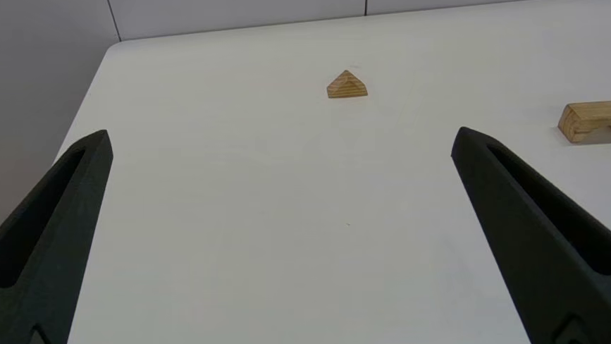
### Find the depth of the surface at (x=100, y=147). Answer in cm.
10.6 cm

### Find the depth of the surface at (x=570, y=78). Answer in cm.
57.8 cm

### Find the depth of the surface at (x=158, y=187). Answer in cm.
45.1 cm

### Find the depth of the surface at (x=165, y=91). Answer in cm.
58.2 cm

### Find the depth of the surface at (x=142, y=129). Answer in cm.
52.3 cm

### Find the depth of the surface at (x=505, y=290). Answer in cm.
36.4 cm

